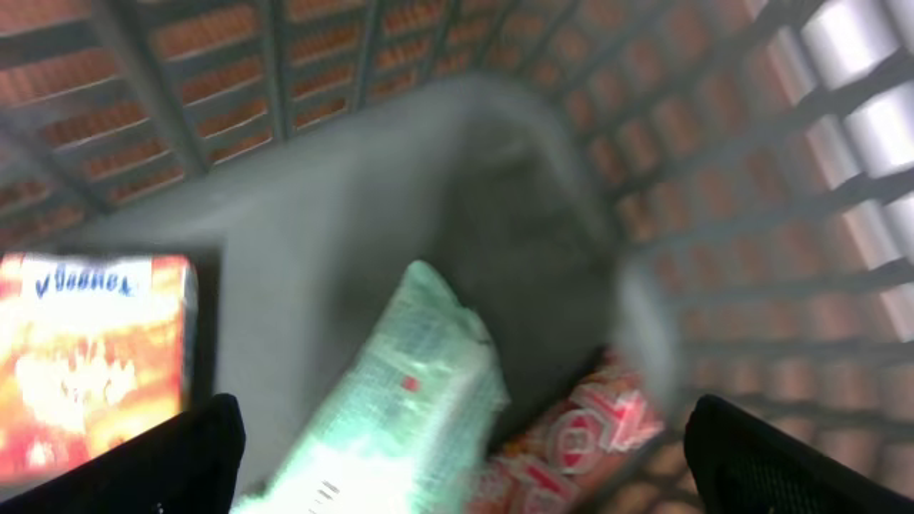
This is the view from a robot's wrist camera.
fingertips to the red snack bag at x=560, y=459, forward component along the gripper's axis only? 0.087 m
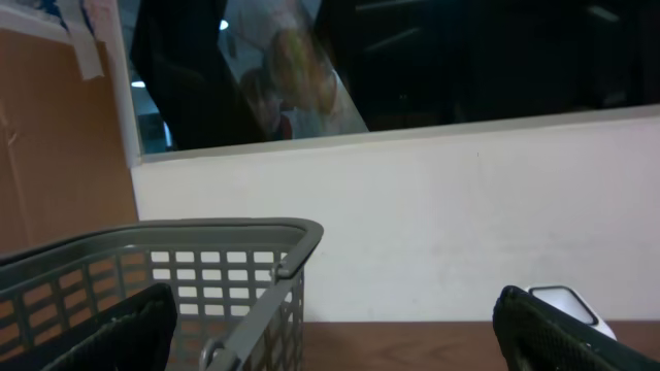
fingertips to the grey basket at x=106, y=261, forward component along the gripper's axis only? 0.260 m
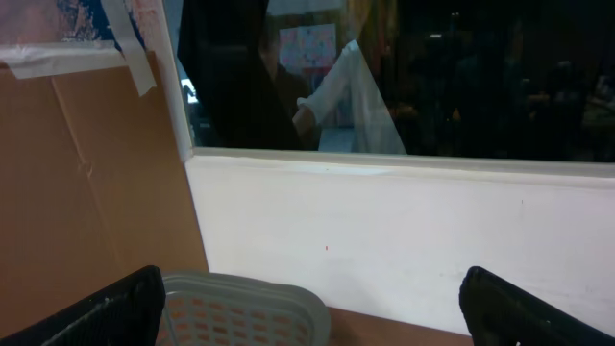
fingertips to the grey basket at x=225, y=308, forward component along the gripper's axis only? 0.251 m
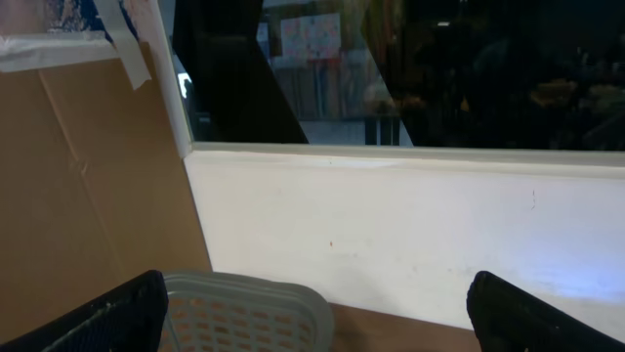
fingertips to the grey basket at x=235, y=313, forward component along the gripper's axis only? 0.246 m
